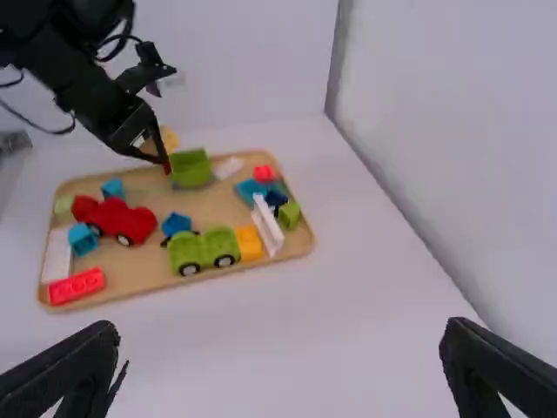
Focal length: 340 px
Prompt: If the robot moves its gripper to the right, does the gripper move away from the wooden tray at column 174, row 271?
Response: Yes

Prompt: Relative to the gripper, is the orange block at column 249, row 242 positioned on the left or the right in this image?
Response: Left

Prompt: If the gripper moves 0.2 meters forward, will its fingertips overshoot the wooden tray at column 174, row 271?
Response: No

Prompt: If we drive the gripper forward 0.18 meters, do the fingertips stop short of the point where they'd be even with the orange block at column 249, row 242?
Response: Yes

